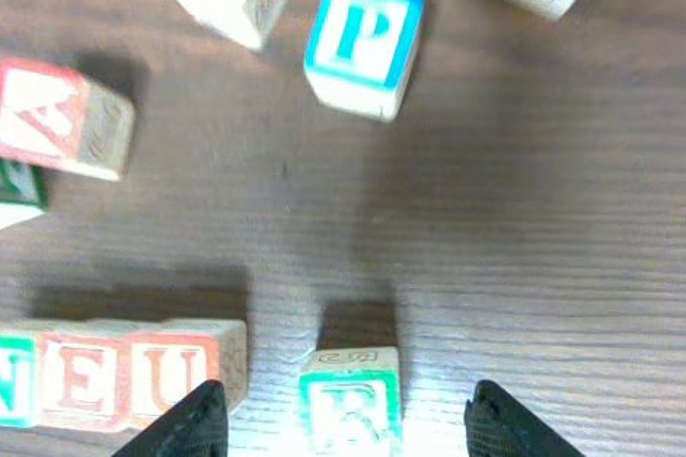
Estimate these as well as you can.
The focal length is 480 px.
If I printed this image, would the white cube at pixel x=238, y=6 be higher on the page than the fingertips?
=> Yes.
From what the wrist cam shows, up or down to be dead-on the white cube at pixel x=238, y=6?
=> I'd say up.
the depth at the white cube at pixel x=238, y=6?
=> Approximately 145 mm.
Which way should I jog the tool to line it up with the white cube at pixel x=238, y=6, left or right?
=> It's left for the white cube at pixel x=238, y=6.
